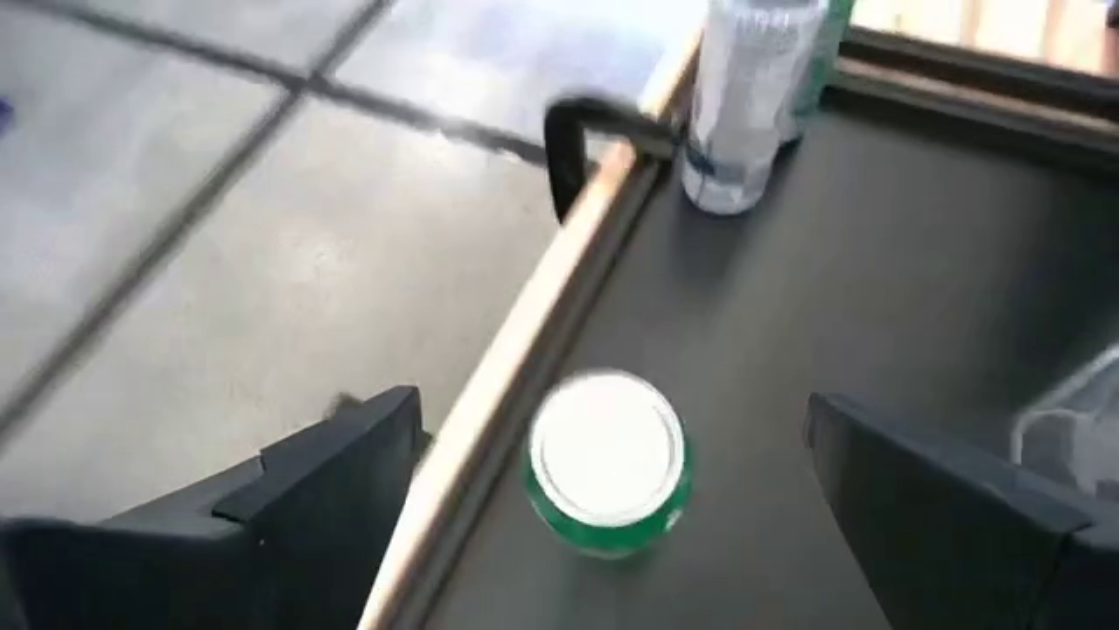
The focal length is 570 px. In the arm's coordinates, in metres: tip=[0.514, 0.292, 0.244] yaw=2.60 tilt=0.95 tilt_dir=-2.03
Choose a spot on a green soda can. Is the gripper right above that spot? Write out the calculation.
Green soda can: at (607, 462)
Spot straight below the gripper: (632, 595)
Gap right in the image: about -0.006 m
Gap up in the image: about 0.025 m
Image right, in the arm's axes = (cos(yaw), sin(yaw)) = (cos(2.60), sin(2.60)) = (-0.857, 0.516)
Image up, in the arm's axes = (-sin(yaw), cos(yaw)) = (-0.516, -0.857)
Move = gap right * image right + gap up * image up = -0.006 * (-0.857, 0.516) + 0.025 * (-0.516, -0.857) = (-0.008, -0.025) m
New position = tip + move = (0.514, 0.292) + (-0.008, -0.025) = (0.506, 0.267) m
Length of the move = sqrt((-0.008)^2 + (-0.025)^2) = 0.026 m
Lined up (within 0.02 m)? 0.026 >= 0.02, so no
